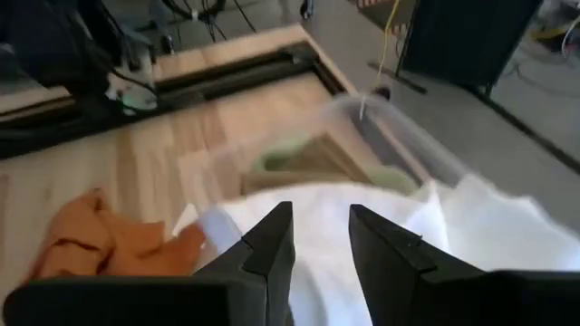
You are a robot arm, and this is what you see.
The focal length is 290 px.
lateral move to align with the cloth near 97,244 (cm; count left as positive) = +19.6
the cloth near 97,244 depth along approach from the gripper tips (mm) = 133
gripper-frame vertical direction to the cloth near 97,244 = down
